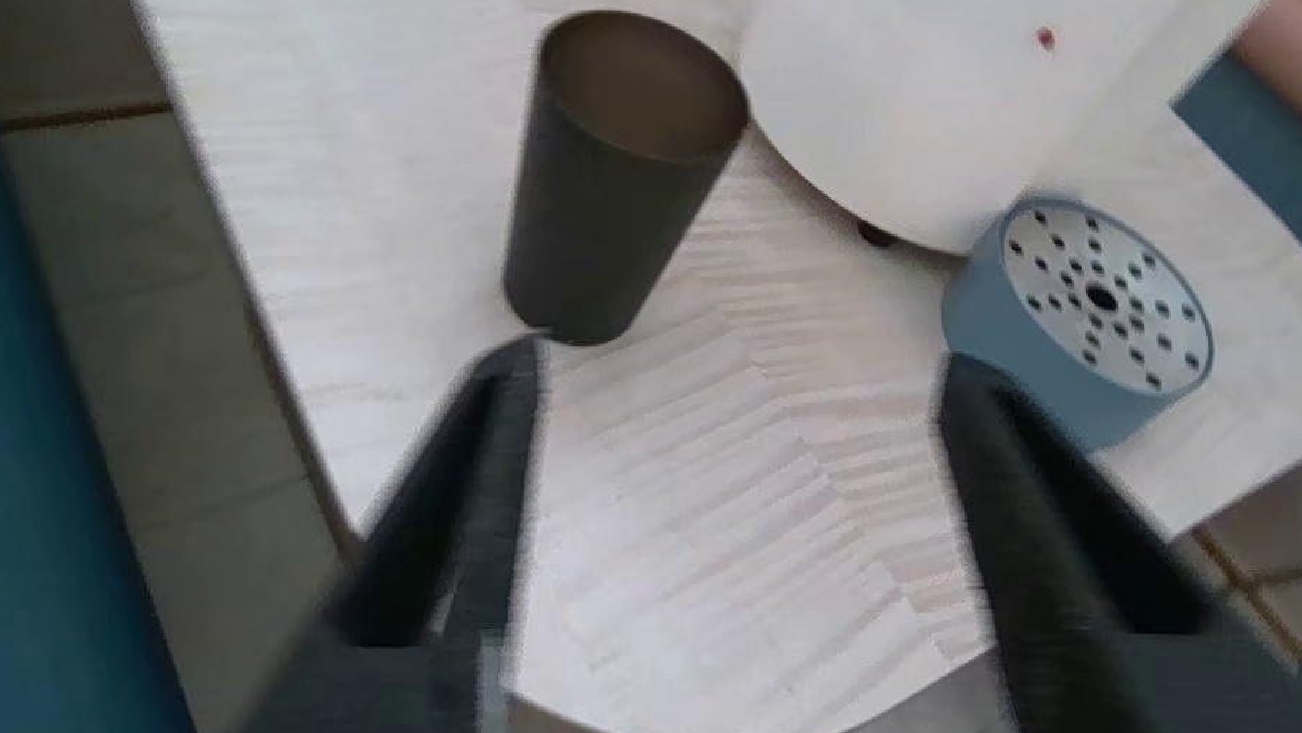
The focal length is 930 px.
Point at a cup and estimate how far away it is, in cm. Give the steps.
Pixel: (637, 109)
Endpoints: (514, 310), (675, 28)
Apparent span = √((675 - 514)² + (310 - 28)²) = 325 px
Physical span ≈ 12.6 cm
Depth = focal length × physical span / apparent span = 930 × 12.6 / 325 = 36.1 cm
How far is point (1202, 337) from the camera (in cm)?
45.3
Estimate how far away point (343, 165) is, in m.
0.410
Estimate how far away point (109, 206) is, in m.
1.338
